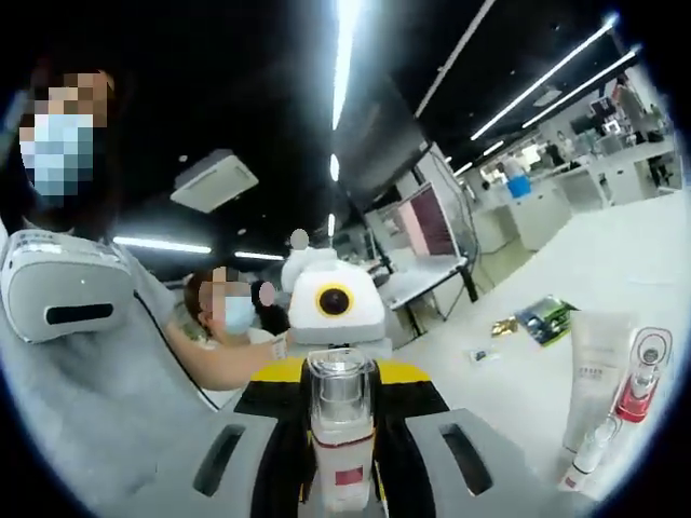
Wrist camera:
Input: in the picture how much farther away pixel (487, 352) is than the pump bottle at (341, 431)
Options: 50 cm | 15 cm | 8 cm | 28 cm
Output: 28 cm
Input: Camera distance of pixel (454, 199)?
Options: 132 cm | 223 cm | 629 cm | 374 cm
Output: 374 cm
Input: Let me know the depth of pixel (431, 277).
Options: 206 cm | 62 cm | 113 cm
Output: 62 cm
